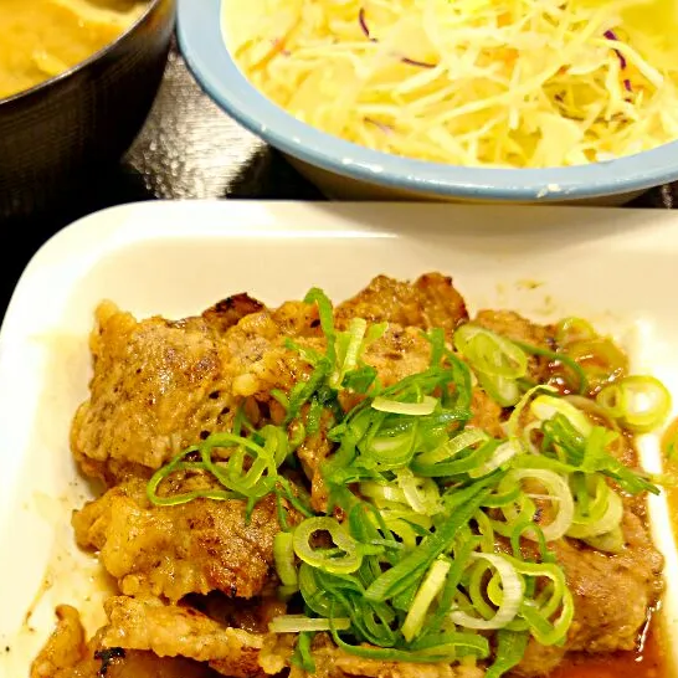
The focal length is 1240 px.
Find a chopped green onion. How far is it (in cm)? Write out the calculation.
Position in the image: (425, 597)
Opposite edges: (405, 638), (445, 559)
Apparent size = √((445 − 405)² + (638 − 559)²) = 89 px
Physical size ≈ 1.6 cm
Depth = focal length × physical size ÷ apparent size = 1240 × 1.6 ÷ 89 = 22.3 cm
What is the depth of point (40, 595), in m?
0.24
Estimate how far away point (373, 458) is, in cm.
23.3
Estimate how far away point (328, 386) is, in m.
0.24
